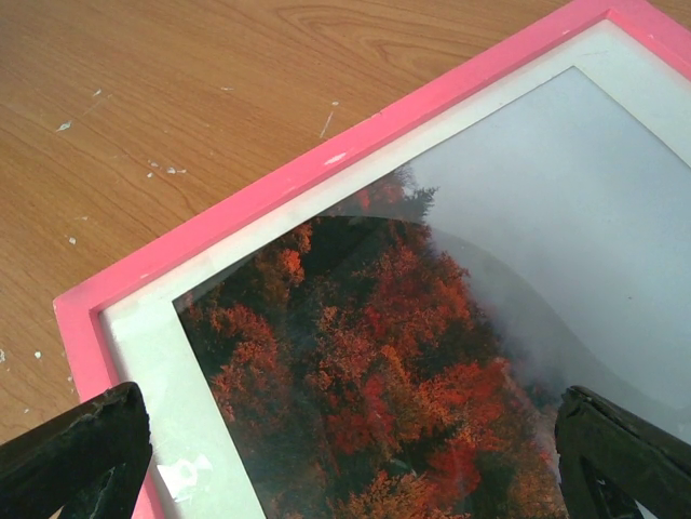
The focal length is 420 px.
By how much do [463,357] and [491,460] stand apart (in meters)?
0.051

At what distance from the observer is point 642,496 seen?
68 millimetres

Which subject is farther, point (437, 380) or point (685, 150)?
point (685, 150)

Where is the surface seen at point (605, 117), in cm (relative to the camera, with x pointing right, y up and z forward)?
(16.6, 8.9, 26.6)

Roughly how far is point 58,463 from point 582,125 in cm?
30.3

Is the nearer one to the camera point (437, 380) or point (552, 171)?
point (437, 380)

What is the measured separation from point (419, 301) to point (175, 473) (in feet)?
0.532

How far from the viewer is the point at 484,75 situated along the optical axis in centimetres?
28.3

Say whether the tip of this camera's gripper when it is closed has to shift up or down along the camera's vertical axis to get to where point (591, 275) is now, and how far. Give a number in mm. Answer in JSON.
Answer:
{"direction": "up", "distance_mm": 23}

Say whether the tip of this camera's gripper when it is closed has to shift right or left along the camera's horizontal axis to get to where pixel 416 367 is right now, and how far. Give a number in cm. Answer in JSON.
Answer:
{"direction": "right", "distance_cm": 3.7}

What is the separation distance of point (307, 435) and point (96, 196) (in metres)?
0.231

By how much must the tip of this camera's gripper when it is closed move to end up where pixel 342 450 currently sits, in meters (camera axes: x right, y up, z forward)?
(-0.003, -0.067, 0.122)

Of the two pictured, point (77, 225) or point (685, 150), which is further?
point (77, 225)

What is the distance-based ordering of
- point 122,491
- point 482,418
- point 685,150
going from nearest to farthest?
point 122,491 < point 482,418 < point 685,150

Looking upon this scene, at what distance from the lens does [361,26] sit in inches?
13.14

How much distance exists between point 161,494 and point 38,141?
0.955 feet

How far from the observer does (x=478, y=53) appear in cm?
30.7

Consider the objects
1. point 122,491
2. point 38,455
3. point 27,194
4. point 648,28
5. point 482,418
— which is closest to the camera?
point 38,455

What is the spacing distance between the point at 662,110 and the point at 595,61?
0.178 feet

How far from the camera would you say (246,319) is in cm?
25.0

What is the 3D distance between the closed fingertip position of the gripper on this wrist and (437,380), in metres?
0.140

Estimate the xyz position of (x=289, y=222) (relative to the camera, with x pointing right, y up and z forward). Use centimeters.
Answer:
(-3.5, 2.2, 26.9)

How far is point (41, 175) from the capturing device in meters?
0.324

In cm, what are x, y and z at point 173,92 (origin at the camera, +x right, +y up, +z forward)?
(-13.8, 13.2, 33.7)

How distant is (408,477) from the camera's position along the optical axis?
20.9 cm

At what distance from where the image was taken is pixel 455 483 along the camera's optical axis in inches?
8.09

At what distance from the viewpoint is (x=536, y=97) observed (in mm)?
278
